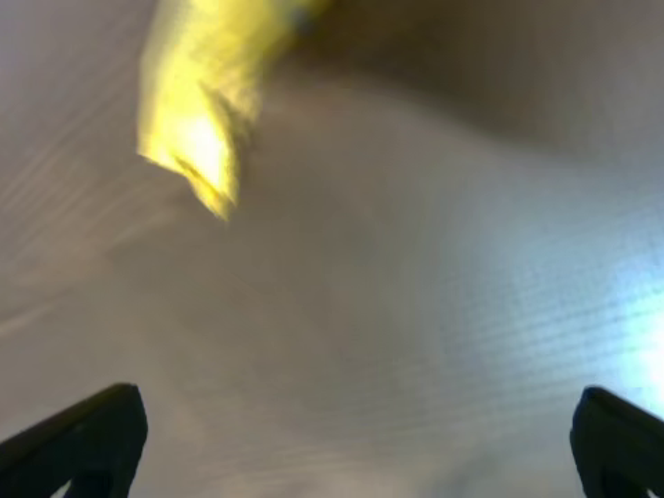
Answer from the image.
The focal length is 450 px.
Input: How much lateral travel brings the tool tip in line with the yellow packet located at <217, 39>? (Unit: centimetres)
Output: left: 5.8
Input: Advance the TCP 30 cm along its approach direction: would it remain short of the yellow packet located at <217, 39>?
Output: Nope
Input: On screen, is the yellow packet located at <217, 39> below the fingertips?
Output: Nope
